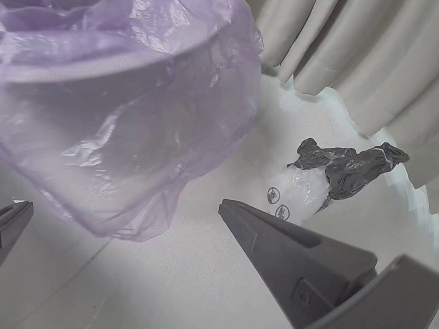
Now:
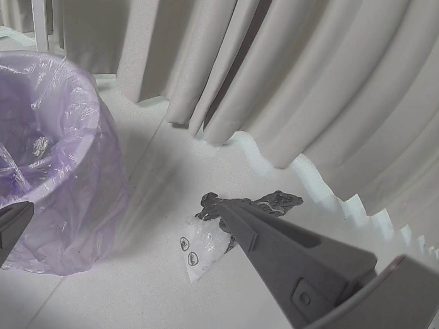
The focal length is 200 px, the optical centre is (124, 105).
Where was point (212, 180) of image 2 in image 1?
[301, 133]
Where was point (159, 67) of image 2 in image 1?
out of view
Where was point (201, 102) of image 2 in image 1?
[298, 42]
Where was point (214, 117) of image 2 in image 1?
[312, 61]
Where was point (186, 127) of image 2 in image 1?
[275, 73]
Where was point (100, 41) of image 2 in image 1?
out of view
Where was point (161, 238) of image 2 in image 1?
[245, 187]
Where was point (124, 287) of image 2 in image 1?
[200, 238]
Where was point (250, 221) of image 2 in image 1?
on the gripper
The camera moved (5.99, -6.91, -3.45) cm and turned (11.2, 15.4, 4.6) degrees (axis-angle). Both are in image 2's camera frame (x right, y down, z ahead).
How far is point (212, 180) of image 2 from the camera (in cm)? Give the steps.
In image 1: (301, 133)
Lens distortion: too large to triangulate
Depth by eye ≈ 41.2 cm
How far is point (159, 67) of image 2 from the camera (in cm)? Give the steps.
In image 1: out of view, so can't triangulate
Depth by eye ≈ 47.2 cm
